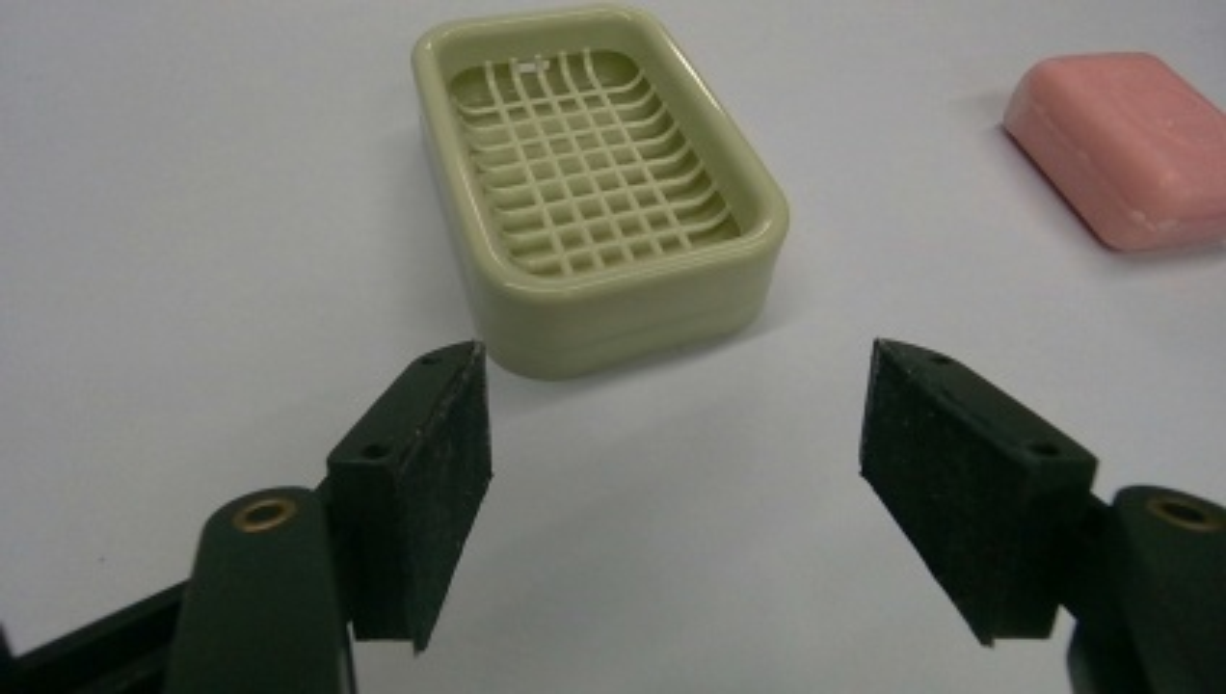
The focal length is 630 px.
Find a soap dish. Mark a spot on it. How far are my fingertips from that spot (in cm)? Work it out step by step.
Where the fingertips would meet: at (666, 389), depth ≈ 11.4 cm
Soap dish: at (614, 203), depth ≈ 18.8 cm
Forward = object depth − fingertip depth = 18.8 − 11.4 = 7.4 cm
Right of the fingertips ≈ -0.9 cm
Down from the fingertips ≈ -5.0 cm
Straight-line distance = √(forward² + right² + down²) = √(7.4² + (-0.9)² + (-5.0)²) = 9.0 cm
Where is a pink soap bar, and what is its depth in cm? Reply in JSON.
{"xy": [1111, 122], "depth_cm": 20.6}
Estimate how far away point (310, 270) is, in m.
0.184
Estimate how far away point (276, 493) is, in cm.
6.9
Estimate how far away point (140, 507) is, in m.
0.142
